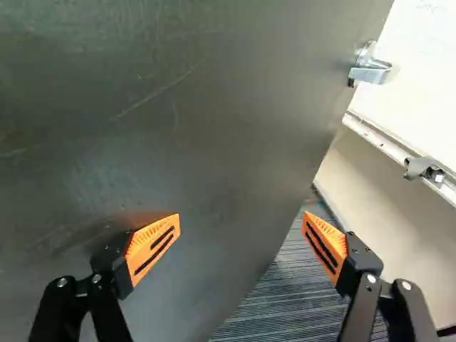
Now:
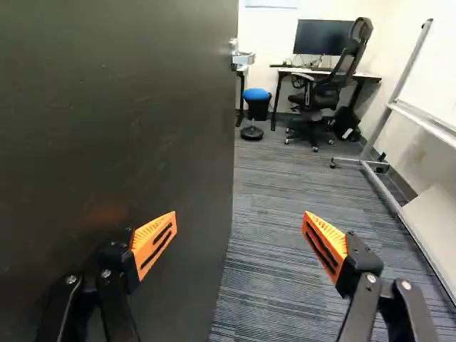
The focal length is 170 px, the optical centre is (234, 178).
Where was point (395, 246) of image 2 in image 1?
[308, 202]
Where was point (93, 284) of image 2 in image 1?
on the gripper
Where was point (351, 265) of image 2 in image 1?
on the gripper
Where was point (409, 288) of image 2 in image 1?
on the gripper
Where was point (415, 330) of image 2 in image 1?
on the gripper
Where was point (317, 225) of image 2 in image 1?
on the gripper
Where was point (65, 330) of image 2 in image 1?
on the gripper
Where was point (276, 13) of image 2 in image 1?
out of view
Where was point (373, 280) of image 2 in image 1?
on the gripper
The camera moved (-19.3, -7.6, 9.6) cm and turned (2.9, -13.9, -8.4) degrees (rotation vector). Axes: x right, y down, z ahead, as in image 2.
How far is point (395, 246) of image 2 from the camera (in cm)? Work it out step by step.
In image 1: (308, 202)
Lens distortion: too large to triangulate
Estimated depth ≈ 112.4 cm
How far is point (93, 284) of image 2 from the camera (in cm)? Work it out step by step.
In image 1: it moves with the camera, so can't triangulate
Estimated depth ≈ 10.1 cm
